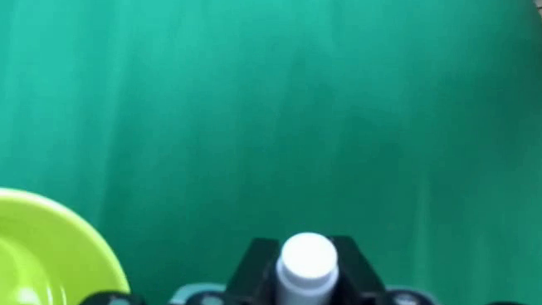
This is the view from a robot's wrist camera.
At what distance from the camera does the spot at [310, 115] appear? Answer in m. No need to be exact. Answer: 0.36
What distance separates the spot at [281, 139] from the camera? Answer in m. No need to be exact. Answer: 0.35
Tell me the distance from the viewpoint to the spot at [487, 111]. Answer in m. No need to be exact. Answer: 0.44
Give me the depth of the spot at [138, 280]. Answer in m. No need to be exact. Answer: 0.29
Quick one: how much further out is the spot at [530, 262] than the spot at [73, 148]? Answer in m. No need to be exact. Answer: 0.16
Please give distance of the spot at [281, 139] from the spot at [304, 213]. Answer in m. No need to be exact. Answer: 0.04
